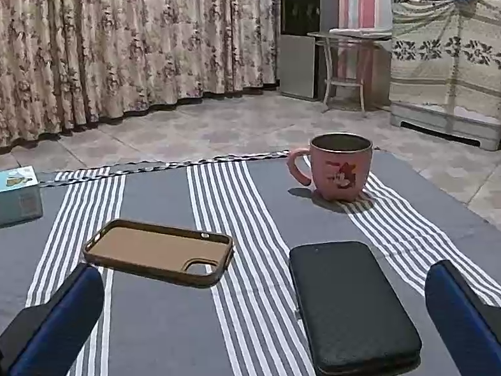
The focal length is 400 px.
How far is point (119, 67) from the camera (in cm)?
246.2
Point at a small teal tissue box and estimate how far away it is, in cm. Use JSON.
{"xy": [2, 197], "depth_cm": 41.3}
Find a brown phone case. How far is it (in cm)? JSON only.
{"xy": [160, 252], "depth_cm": 38.4}
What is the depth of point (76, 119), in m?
2.322
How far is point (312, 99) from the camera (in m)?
3.040
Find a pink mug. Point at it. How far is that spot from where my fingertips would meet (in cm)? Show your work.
Where the fingertips would meet: at (260, 259), depth ≈ 13.1 cm
Pink mug: at (336, 169), depth ≈ 46.8 cm
Ahead = object depth - fingertip depth = 46.8 - 13.1 = 33.7 cm
Right of the fingertips ≈ 9.0 cm
Down from the fingertips ≈ -2.0 cm
Straight-line distance = sqrt(ahead^2 + right^2 + down^2) = sqrt(33.7^2 + 9.0^2 + (-2.0)^2) = 34.9 cm
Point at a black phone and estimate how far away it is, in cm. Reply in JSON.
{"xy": [352, 309], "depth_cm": 28.8}
